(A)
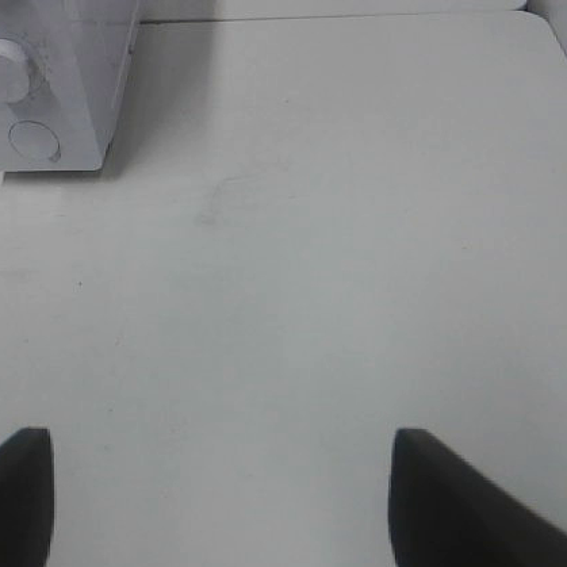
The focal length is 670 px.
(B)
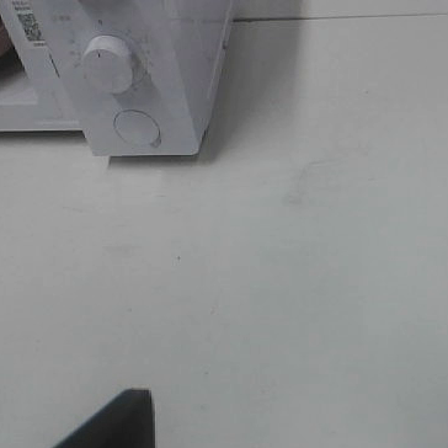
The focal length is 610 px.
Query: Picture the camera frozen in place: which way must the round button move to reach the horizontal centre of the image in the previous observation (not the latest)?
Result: right
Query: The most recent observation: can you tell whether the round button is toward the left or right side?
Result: left
